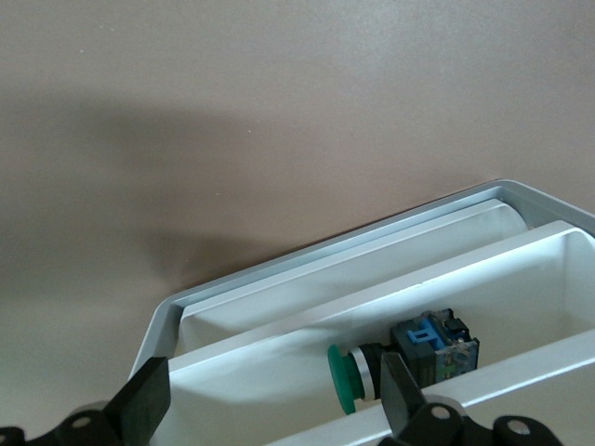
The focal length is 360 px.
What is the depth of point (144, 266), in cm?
27.7
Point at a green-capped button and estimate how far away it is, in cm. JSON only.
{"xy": [349, 376], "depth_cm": 18.8}
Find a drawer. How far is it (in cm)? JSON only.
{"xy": [280, 373], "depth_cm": 20.5}
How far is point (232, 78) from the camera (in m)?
0.224
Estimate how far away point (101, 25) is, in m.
0.204
